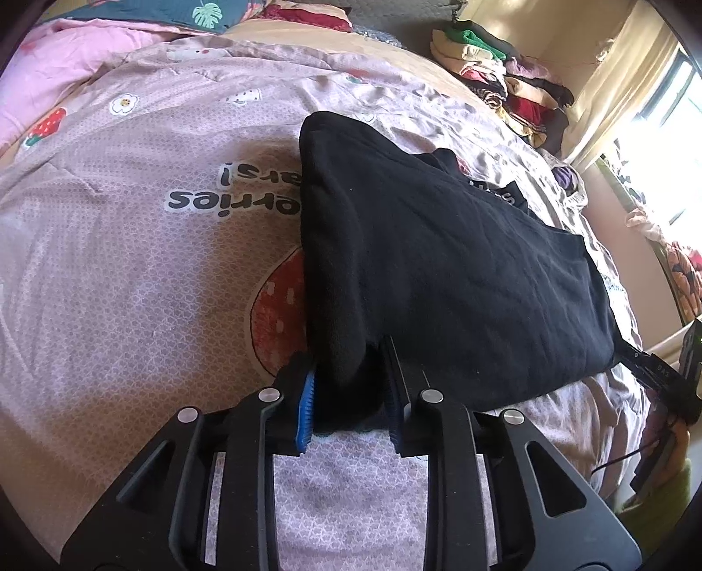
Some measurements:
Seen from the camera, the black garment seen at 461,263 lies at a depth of 166 millimetres.
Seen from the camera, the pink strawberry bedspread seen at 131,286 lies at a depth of 110 millimetres.
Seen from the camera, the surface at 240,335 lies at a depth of 123 millimetres.
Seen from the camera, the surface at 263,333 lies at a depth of 129 millimetres.
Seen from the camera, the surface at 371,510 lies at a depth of 93 millimetres.
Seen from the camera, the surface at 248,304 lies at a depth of 133 millimetres.
